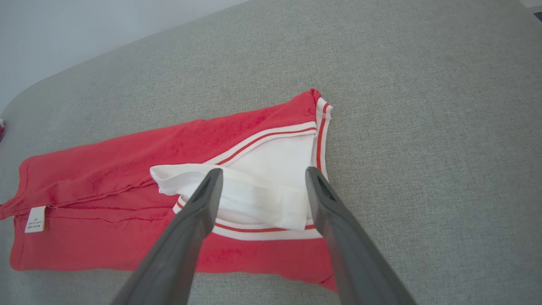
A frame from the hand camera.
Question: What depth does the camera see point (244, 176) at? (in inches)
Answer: Point (244, 176) sits about 7.2 in away.

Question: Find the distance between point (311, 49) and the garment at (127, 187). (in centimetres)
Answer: Just about 27.1 cm.

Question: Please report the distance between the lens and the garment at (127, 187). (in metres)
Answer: It's about 0.231 m away.

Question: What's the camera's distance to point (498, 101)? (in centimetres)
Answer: Estimated at 18.1 cm.

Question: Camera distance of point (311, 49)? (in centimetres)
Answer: Approximately 25.0 cm.

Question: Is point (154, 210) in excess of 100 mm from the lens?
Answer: yes

